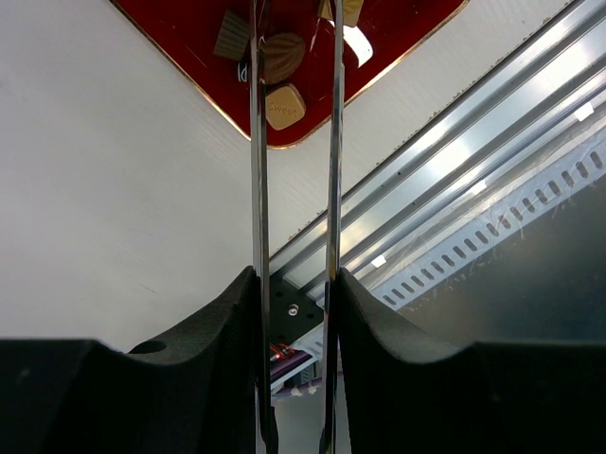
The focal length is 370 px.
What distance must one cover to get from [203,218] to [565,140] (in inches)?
10.89

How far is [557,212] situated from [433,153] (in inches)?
4.88

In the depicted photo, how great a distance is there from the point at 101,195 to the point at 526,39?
0.311 metres

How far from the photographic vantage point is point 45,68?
229mm

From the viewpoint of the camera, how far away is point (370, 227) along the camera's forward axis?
0.997 feet

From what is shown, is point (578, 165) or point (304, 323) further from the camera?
point (304, 323)

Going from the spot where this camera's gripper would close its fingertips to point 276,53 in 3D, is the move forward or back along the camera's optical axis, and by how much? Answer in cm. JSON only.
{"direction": "forward", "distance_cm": 6.0}

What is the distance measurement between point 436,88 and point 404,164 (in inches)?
2.18

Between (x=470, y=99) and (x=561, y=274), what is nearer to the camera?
(x=470, y=99)

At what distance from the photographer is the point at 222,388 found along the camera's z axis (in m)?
0.070

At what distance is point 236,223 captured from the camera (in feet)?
0.979

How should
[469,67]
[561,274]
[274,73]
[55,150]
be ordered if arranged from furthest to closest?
1. [561,274]
2. [55,150]
3. [469,67]
4. [274,73]

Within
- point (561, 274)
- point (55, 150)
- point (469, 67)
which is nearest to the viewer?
point (469, 67)

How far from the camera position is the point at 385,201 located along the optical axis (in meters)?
0.291

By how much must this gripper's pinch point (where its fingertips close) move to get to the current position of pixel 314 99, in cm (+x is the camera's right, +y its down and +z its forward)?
(1.0, -10.2, 9.1)

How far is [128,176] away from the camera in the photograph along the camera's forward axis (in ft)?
0.893

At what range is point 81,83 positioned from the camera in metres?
0.235

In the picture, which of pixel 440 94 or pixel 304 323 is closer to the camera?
pixel 440 94

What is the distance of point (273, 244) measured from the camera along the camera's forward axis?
0.311 meters

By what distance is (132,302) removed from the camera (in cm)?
34.3

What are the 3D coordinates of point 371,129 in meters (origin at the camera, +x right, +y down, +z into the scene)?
(0.047, -0.070, 0.258)

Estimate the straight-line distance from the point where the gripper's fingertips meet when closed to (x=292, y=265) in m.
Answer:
0.175

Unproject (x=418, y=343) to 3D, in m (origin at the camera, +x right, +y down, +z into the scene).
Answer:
(0.023, 0.023, 0.074)

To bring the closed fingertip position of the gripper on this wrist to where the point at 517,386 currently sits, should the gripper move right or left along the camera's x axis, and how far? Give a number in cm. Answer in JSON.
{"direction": "right", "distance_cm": 2.2}

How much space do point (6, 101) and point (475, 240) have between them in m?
0.360

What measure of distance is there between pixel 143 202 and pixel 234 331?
9.10 inches

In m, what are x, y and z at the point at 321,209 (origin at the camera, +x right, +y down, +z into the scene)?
(0.014, -0.015, 0.294)
